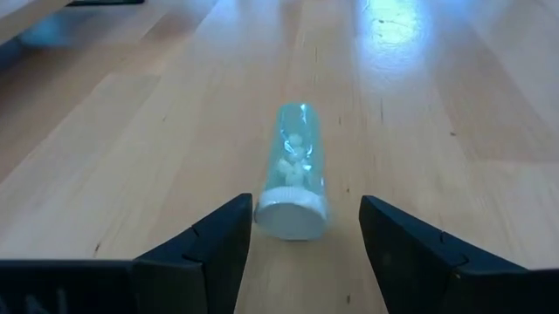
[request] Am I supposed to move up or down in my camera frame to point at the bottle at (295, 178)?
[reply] up
